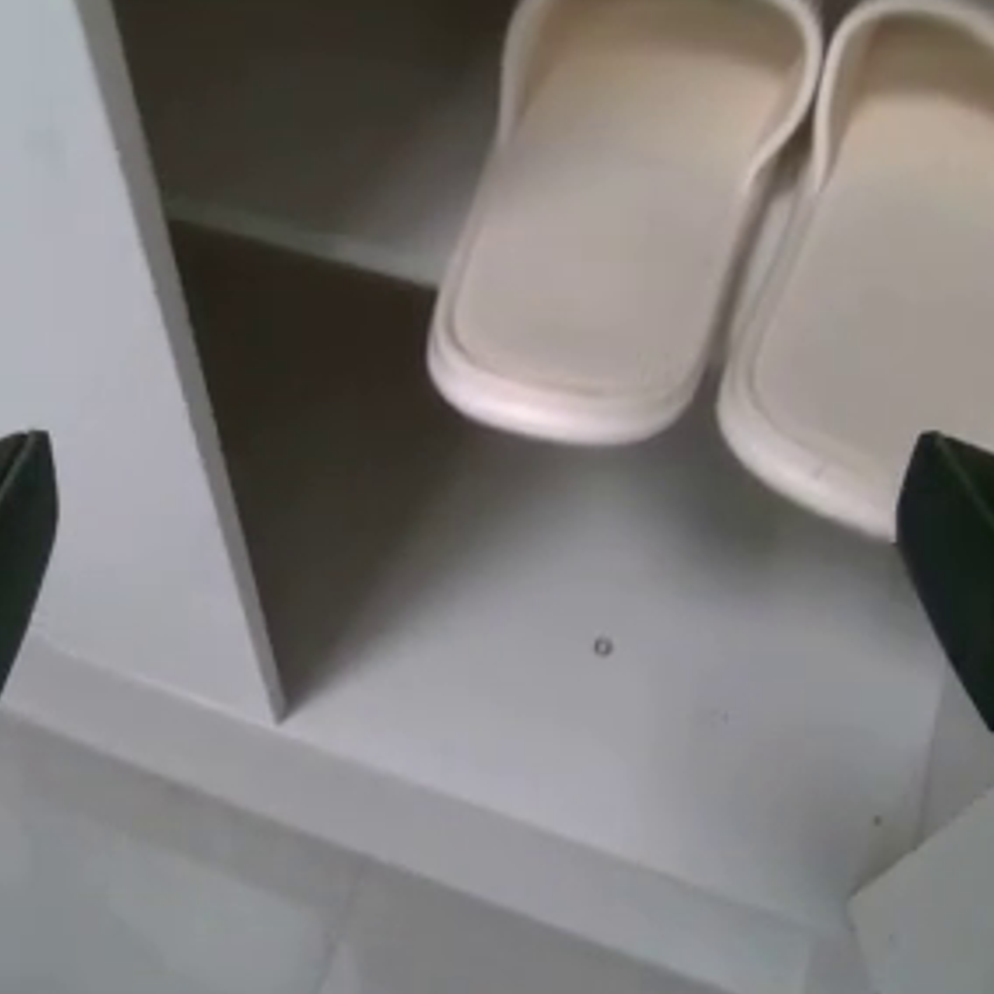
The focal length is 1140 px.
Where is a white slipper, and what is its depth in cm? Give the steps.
Pixel: (666, 40)
Edges: (494, 153), (751, 221)
Apparent size = √((751 - 494)² + (221 - 153)²) = 266 px
Actual size ≈ 7.4 cm
Depth = focal length × actual size / apparent size = 1140 × 7.4 / 266 = 31.7 cm
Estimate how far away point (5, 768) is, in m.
0.638
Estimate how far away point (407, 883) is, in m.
0.600
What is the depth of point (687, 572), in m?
0.504
